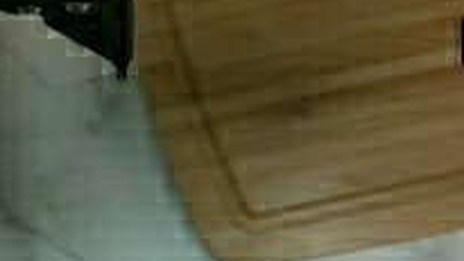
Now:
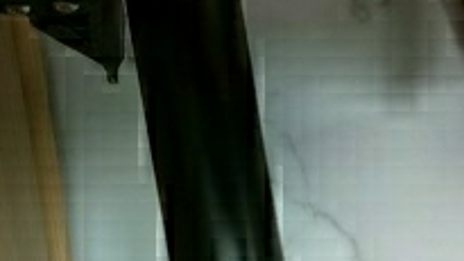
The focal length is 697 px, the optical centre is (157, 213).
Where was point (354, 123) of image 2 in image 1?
[93, 197]
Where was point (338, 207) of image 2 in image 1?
[83, 250]
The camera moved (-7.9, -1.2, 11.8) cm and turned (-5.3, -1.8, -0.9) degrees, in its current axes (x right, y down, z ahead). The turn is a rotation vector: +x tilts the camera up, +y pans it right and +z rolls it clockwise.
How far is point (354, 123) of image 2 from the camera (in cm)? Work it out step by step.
In image 1: (93, 197)
Lens distortion: small
Without the rotation = (93, 197) rotated by (5.3, 1.8, 0.9) degrees = (115, 131)
Disparity in x = 115 - 354 = -239 px
Pixels from centre = 115 - 157 = -42 px
Depth = (focal length * move right - pixels from centre * move ahead) / disparity = (697 * (-7.9) - (-42) * 11.8) / (-239) = (-5506.3 - (-495.6)) / (-239) = -5010.7 / (-239) = 21.0 cm
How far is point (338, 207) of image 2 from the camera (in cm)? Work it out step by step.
In image 1: (83, 250)
Lens distortion: small
Without the rotation = (83, 250) rotated by (5.3, 1.8, 0.9) degrees = (105, 184)
Disparity in x = 105 - 338 = -233 px
Pixels from centre = 105 - 157 = -52 px
Depth = (focal length * move right - pixels from centre * move ahead) / disparity = (697 * (-7.9) - (-52) * 11.8) / (-233) = (-5506.3 - (-613.6)) / (-233) = -4892.7 / (-233) = 21.0 cm
